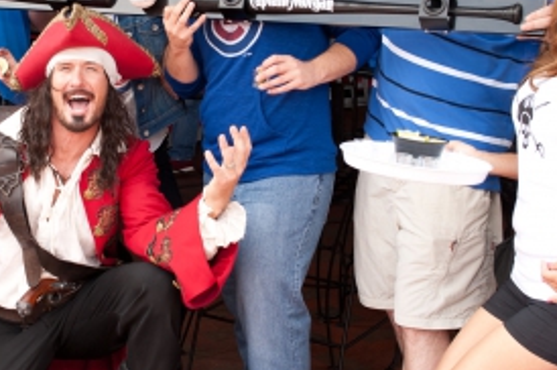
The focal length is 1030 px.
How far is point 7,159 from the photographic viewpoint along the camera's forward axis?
319 centimetres

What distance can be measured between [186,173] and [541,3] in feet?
18.4

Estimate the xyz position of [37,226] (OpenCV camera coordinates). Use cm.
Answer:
(-77, 13, 324)

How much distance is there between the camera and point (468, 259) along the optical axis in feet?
10.1

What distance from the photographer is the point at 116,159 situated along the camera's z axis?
331 centimetres

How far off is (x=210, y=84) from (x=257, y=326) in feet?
2.55

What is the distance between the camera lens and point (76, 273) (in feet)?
10.8

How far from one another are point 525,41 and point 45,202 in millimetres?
1521

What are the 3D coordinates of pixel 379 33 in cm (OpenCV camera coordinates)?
(31, -47, 326)

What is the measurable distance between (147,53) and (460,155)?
3.67 feet

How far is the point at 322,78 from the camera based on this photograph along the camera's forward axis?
10.2 ft

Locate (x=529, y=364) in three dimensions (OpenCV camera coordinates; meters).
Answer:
(0.60, 0.43, 2.61)

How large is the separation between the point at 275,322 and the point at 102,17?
1130 millimetres

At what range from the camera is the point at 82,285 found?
3.33 m

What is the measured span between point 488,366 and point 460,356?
0.11 metres

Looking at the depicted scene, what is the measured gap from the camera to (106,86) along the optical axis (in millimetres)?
3211

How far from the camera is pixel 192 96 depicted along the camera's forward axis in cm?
343

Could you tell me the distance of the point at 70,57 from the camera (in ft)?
10.2
